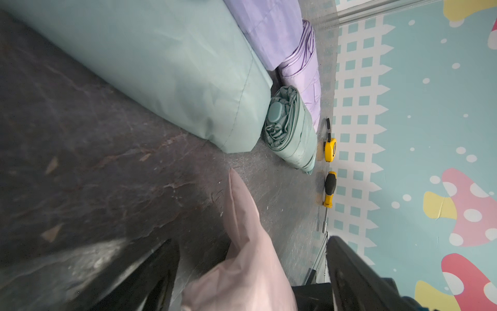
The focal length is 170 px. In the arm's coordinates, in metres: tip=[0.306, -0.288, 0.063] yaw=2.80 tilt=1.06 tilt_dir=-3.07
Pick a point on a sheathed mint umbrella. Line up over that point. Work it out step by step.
Sheathed mint umbrella: at (290, 137)
Spot straight below the gripper: (191, 225)
Gap right in the picture ≈ 0.095 m
Gap up in the picture ≈ 0.054 m
Picture right, in the arm's axes = (cos(yaw), sin(yaw)) = (cos(2.80), sin(2.80)) = (-0.942, 0.335)
Picture up, in the arm's axes = (-sin(yaw), cos(yaw)) = (-0.335, -0.942)
Move = gap right × picture right + gap up × picture up = 0.095 × (-0.942, 0.335) + 0.054 × (-0.335, -0.942) = (-0.108, -0.019) m
New position = tip + move = (0.306, -0.288) + (-0.108, -0.019) = (0.198, -0.307) m
Distance to move = √((-0.108)² + (-0.019)²) = 0.110 m
Already lined up (within 0.02 m)? 0.110 ≥ 0.02, so no
